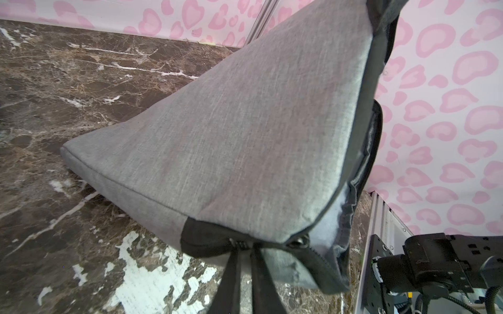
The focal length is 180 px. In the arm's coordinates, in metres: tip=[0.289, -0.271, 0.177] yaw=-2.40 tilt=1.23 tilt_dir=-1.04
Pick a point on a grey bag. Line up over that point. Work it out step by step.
Grey bag: at (207, 149)
Spot straight below the gripper: (245, 256)
Error right in the picture: about -0.030 m
Error up in the picture: about 0.060 m
Picture right, in the arm's axes = (cos(yaw), sin(yaw)) = (cos(-2.40), sin(-2.40)) = (-0.737, -0.675)
Picture up, in the arm's axes = (-sin(yaw), cos(yaw)) = (0.675, -0.737)
Move = error right * picture right + error up * picture up = -0.030 * (-0.737, -0.675) + 0.060 * (0.675, -0.737) = (0.063, -0.024) m
Target = tip + move = (0.289, -0.271) + (0.063, -0.024) = (0.352, -0.295) m
Distance to move = sqrt(0.063^2 + (-0.024)^2) = 0.067 m
Lined up before moving (within 0.02 m)? 0.067 >= 0.02, so no
